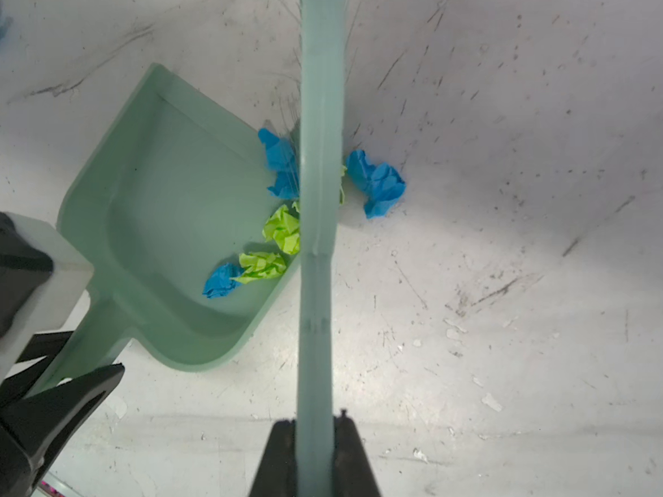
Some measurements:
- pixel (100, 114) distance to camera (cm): 25
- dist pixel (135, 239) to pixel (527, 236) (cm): 23
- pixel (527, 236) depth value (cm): 19
